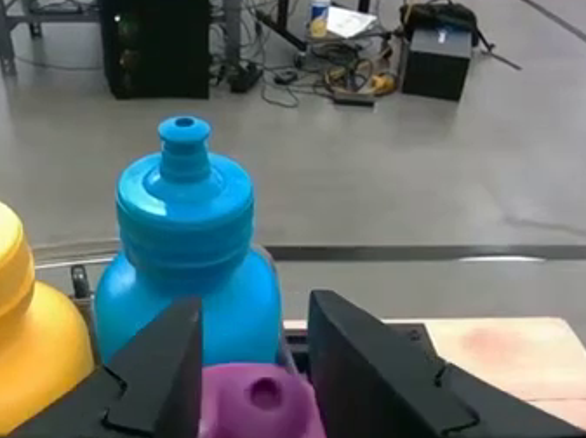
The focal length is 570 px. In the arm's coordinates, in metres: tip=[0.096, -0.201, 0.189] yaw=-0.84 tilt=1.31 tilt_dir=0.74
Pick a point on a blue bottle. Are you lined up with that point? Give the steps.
Blue bottle: at (185, 268)
Going straight down, the gripper lands at: (265, 395)
Gap right in the picture ≈ -0.021 m
Gap up in the picture ≈ 0.065 m
Picture right, in the arm's axes = (cos(yaw), sin(yaw)) = (cos(-0.84), sin(-0.84)) = (0.667, -0.745)
Picture up, in the arm's axes = (-sin(yaw), cos(yaw)) = (0.745, 0.667)
Move = gap right × picture right + gap up × picture up = -0.021 × (0.667, -0.745) + 0.065 × (0.745, 0.667) = (0.034, 0.059) m
Goal = tip + move = (0.096, -0.201) + (0.034, 0.059) = (0.130, -0.142) m
Length of the move = √(0.034² + 0.059²) = 0.068 m
Lined up (within 0.02 m)? 0.068 ≥ 0.02, so no
